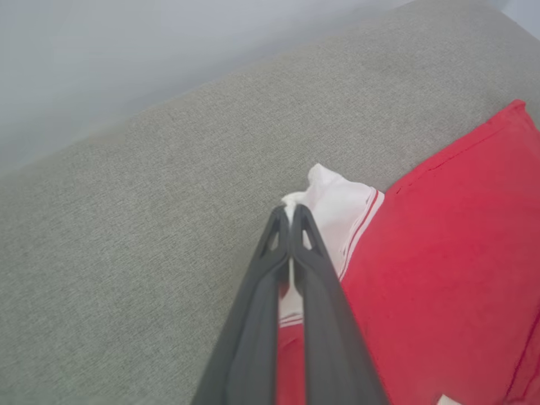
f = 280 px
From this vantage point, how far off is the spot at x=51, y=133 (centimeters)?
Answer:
43.8 cm
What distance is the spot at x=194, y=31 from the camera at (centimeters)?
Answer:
42.1 cm
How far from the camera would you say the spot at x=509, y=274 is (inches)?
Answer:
9.6 in
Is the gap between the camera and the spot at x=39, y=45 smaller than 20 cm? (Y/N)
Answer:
N
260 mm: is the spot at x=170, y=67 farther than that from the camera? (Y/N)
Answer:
Y
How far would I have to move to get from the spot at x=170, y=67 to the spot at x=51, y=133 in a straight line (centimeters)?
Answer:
20.1 cm
